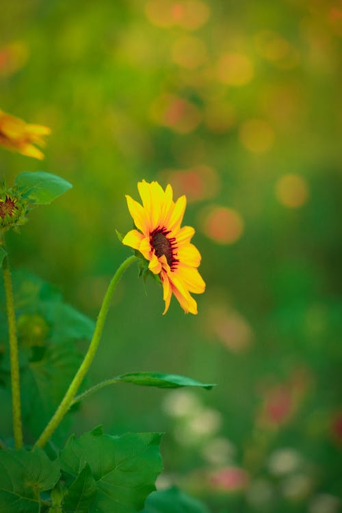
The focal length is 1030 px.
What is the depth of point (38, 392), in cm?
84.3
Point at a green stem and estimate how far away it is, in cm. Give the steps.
Pixel: (87, 358)
Edge pixels: (43, 446), (132, 256)
Apparent size = √((132 − 43)² + (446 − 256)²) = 210 px
True size ≈ 14.9 cm
Distance = focal length × true size ÷ apparent size = 1030 × 14.9 ÷ 210 = 73.1 cm
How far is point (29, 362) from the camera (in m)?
0.857
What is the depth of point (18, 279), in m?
0.860
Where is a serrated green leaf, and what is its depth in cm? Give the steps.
Pixel: (162, 380)
Edge pixels: (116, 377), (215, 385)
Apparent size = √((215 − 116)² + (385 − 377)²) = 99 px
True size ≈ 7.0 cm
Distance = focal length × true size ÷ apparent size = 1030 × 7.0 ÷ 99 = 72.8 cm
